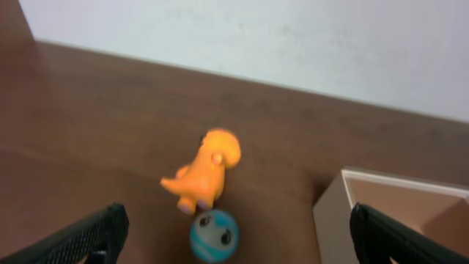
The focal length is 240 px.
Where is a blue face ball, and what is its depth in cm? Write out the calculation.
Location: (214, 230)
Edges: (190, 236), (238, 236)
Size in the image = 238 − 190 = 48 px
Actual size ≈ 5.6 cm
Depth = focal length × actual size / size in the image = 240 × 5.6 / 48 = 28.0 cm
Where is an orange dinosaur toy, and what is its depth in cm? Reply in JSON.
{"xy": [198, 184], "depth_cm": 30.9}
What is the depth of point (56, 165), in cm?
35.7
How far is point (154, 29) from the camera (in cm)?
56.4
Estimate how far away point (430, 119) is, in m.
0.642
